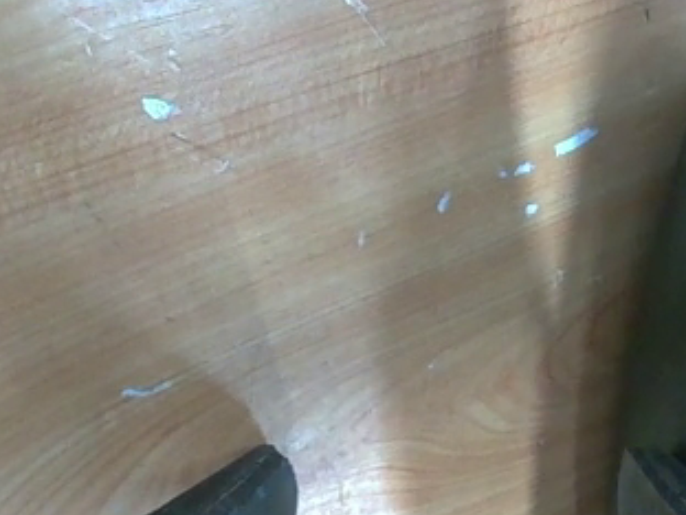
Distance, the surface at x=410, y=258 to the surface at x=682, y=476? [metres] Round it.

0.05 m

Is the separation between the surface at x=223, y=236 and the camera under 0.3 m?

Yes

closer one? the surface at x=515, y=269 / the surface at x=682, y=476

The surface at x=682, y=476

